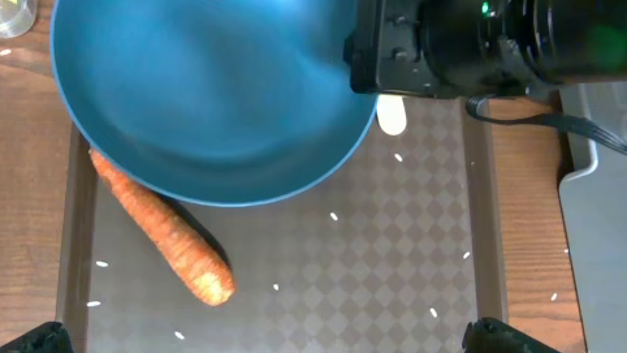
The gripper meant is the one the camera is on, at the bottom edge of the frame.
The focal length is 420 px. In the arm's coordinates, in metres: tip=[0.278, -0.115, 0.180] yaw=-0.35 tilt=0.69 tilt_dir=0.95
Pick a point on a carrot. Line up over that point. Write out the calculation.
Carrot: at (200, 268)
Spot straight below the gripper: (204, 303)
Error right in the image: about -0.003 m
Error up in the image: about 0.020 m
Image right, in the arm's axes = (cos(yaw), sin(yaw)) = (cos(-0.35), sin(-0.35)) = (0.939, -0.343)
Image up, in the arm's axes = (-sin(yaw), cos(yaw)) = (0.343, 0.939)
Move = error right * image right + error up * image up = -0.003 * (0.939, -0.343) + 0.020 * (0.343, 0.939) = (0.004, 0.020) m
New position = tip + move = (0.278, -0.115) + (0.004, 0.020) = (0.282, -0.095) m
Length of the move = sqrt(0.004^2 + 0.020^2) = 0.02040 m
Lined up to begin with (within 0.02 m)? 0.02040 >= 0.02, so no
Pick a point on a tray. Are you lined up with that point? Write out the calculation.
Tray: at (364, 259)
Spot straight below the gripper: (204, 303)
Error right in the image: about 0.114 m
Error up in the image: about 0.029 m
Image right, in the arm's axes = (cos(yaw), sin(yaw)) = (cos(-0.35), sin(-0.35)) = (0.939, -0.343)
Image up, in the arm's axes = (-sin(yaw), cos(yaw)) = (0.343, 0.939)
Move = error right * image right + error up * image up = 0.114 * (0.939, -0.343) + 0.029 * (0.343, 0.939) = (0.117, -0.012) m
New position = tip + move = (0.278, -0.115) + (0.117, -0.012) = (0.395, -0.127) m
Length of the move = sqrt(0.117^2 + (-0.012)^2) = 0.118 m
Lined up (within 0.02 m)? 0.118 >= 0.02, so no
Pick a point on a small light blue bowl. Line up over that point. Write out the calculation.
Small light blue bowl: at (203, 70)
Spot straight below the gripper: (204, 303)
Error right in the image: about -0.005 m
Error up in the image: about 0.158 m
Image right, in the arm's axes = (cos(yaw), sin(yaw)) = (cos(-0.35), sin(-0.35)) = (0.939, -0.343)
Image up, in the arm's axes = (-sin(yaw), cos(yaw)) = (0.343, 0.939)
Move = error right * image right + error up * image up = -0.005 * (0.939, -0.343) + 0.158 * (0.343, 0.939) = (0.049, 0.150) m
New position = tip + move = (0.278, -0.115) + (0.049, 0.150) = (0.327, 0.035) m
Length of the move = sqrt(0.049^2 + 0.150^2) = 0.158 m
Lined up to begin with (within 0.02 m)? 0.158 >= 0.02, so no
